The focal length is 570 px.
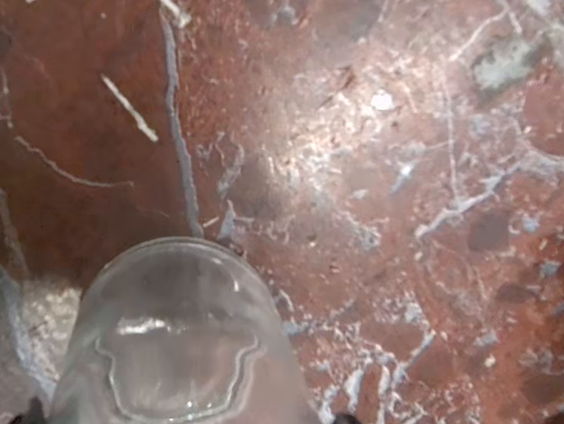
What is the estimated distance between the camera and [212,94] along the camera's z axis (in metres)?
0.109

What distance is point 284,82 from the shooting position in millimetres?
111

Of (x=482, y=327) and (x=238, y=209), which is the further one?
(x=482, y=327)

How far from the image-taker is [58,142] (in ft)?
0.346

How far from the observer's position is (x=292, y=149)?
0.117 m

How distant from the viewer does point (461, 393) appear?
5.89 inches

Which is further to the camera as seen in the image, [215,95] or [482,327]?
[482,327]

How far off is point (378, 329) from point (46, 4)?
9.7 cm

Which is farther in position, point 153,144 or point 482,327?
point 482,327

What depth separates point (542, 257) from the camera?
0.140 m

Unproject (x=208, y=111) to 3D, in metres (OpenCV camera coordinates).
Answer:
(-0.015, -0.019, 0.110)

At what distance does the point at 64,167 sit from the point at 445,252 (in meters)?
0.083

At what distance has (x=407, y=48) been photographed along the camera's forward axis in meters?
0.114

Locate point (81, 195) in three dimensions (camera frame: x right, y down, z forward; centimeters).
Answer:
(-4.1, -0.3, 11.0)

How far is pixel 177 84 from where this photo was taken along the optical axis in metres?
0.106

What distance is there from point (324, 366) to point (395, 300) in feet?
0.070
